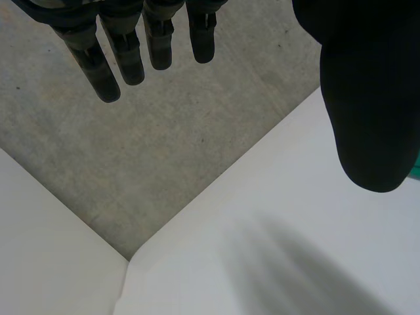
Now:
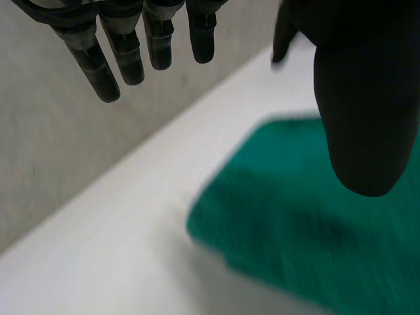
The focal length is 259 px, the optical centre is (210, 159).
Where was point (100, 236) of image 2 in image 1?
[282, 182]
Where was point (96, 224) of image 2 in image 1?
[271, 174]
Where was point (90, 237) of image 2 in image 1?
[270, 184]
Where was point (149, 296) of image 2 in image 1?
[373, 213]
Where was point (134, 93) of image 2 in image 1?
[281, 63]
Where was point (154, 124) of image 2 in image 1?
[300, 91]
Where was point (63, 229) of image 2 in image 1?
[235, 184]
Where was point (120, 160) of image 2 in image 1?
[269, 128]
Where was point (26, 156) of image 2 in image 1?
[197, 126]
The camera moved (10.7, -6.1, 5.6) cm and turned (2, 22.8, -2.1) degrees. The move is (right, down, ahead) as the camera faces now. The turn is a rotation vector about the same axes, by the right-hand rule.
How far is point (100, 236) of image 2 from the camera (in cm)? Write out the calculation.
Match in image 1: (282, 182)
Lens distortion: small
Without the rotation = (282, 182) rotated by (-2, -22.8, 2.1) degrees = (176, 191)
Parallax in x = 176 - 100 = 76 px
Pixels from centre = 176 - 210 = -34 px
Depth = (focal length * move right - pixels from centre * move ahead) / parallax = (259 * 10.7 - (-34) * 5.6) / 76 = (2771.3 - (-190.4)) / 76 = 2961.7 / 76 = 39.0 cm
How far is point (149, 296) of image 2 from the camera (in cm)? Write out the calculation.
Match in image 1: (373, 213)
Lens distortion: small
Without the rotation = (373, 213) rotated by (-2, -22.8, 2.1) degrees = (252, 218)
Parallax in x = 252 - 149 = 103 px
Pixels from centre = 252 - 210 = 42 px
Depth = (focal length * move right - pixels from centre * move ahead) / parallax = (259 * 10.7 - 42 * 5.6) / 103 = (2771.3 - 235.2) / 103 = 2536.1 / 103 = 24.6 cm
